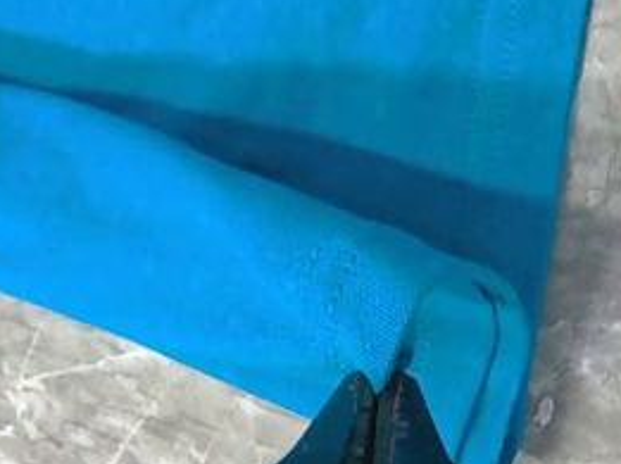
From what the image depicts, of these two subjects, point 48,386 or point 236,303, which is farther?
point 48,386

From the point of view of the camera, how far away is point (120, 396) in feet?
0.91

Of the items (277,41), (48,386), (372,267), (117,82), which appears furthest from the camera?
(48,386)

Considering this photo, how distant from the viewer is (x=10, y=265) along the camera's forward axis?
0.882ft

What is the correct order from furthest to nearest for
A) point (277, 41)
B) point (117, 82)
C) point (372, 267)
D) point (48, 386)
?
1. point (48, 386)
2. point (117, 82)
3. point (277, 41)
4. point (372, 267)

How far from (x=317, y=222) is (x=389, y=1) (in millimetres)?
49

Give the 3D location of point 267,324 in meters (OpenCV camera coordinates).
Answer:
(-0.010, 0.022, 0.224)

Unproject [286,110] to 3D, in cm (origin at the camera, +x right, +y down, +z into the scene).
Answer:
(-0.5, -2.7, 21.5)

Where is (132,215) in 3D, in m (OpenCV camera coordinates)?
(-0.043, -0.004, 0.237)

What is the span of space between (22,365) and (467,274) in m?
0.16

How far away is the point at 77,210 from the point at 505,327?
116 mm

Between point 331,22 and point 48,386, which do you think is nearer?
point 331,22

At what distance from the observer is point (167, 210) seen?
0.23 meters

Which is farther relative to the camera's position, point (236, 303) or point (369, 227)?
point (236, 303)

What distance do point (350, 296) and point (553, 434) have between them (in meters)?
0.06

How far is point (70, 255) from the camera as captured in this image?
0.25 metres

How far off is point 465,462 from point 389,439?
0.10 m

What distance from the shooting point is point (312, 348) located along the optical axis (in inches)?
8.46

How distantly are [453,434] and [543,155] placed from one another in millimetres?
63

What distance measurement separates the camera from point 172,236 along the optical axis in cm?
23.1

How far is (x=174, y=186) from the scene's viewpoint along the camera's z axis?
226mm

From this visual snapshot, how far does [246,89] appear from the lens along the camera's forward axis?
22.0cm

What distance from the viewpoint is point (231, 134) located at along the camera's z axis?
22.6 cm
